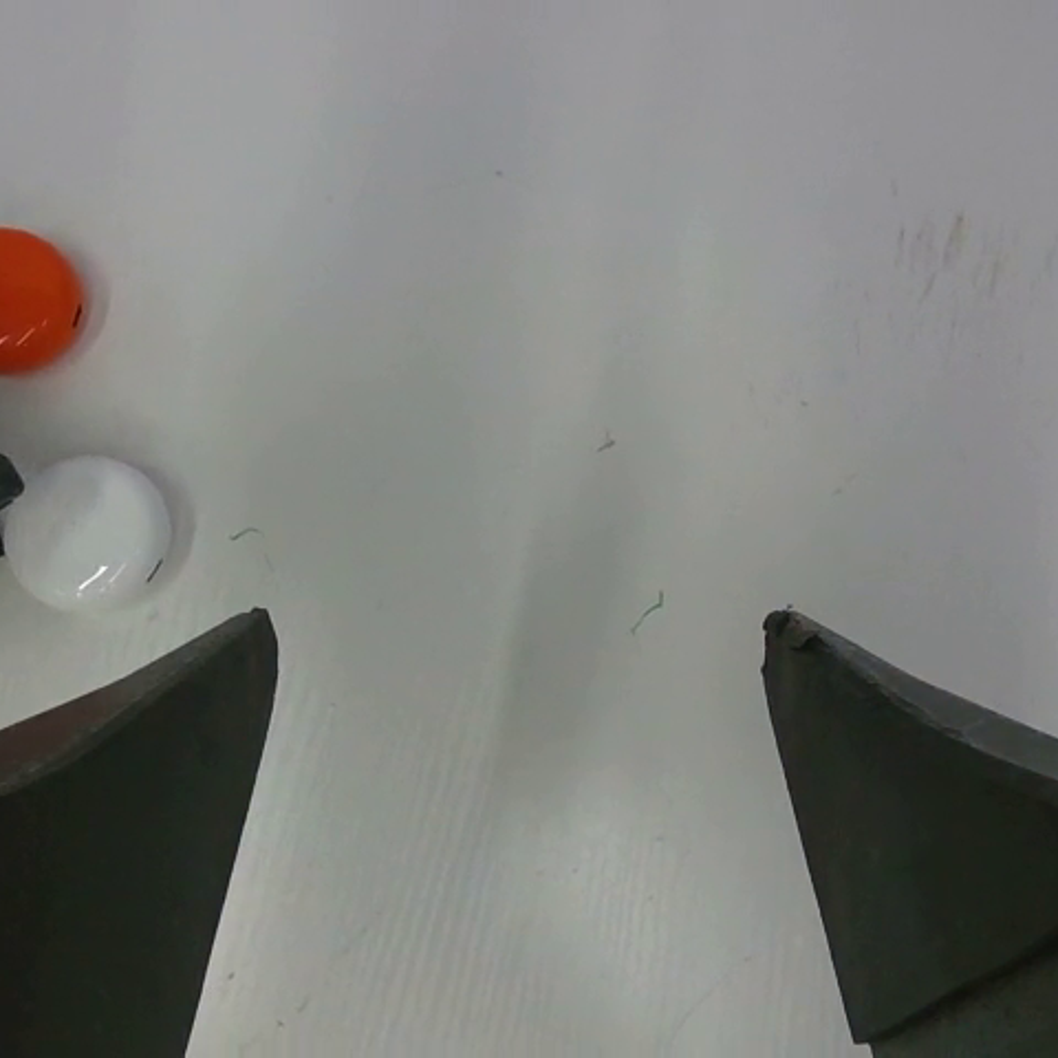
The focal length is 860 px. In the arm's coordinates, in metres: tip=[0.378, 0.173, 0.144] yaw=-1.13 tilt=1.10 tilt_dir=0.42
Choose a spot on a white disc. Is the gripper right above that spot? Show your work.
White disc: pixel (91, 523)
Spot straight below the gripper: (506, 668)
Offset right in the picture ≈ -0.134 m
Offset up in the picture ≈ 0.047 m
Picture right, in the arm's axes = (cos(yaw), sin(yaw)) = (cos(-1.13), sin(-1.13)) = (0.427, -0.904)
Picture up, in the arm's axes = (-sin(yaw), cos(yaw)) = (0.904, 0.427)
Move = offset right × picture right + offset up × picture up = -0.134 × (0.427, -0.904) + 0.047 × (0.904, 0.427) = (-0.015, 0.141) m
New position = tip + move = (0.378, 0.173) + (-0.015, 0.141) = (0.363, 0.314) m
Length of the move = √((-0.015)² + 0.141²) = 0.142 m
Lined up (within 0.02 m)? 0.142 ≥ 0.02, so no
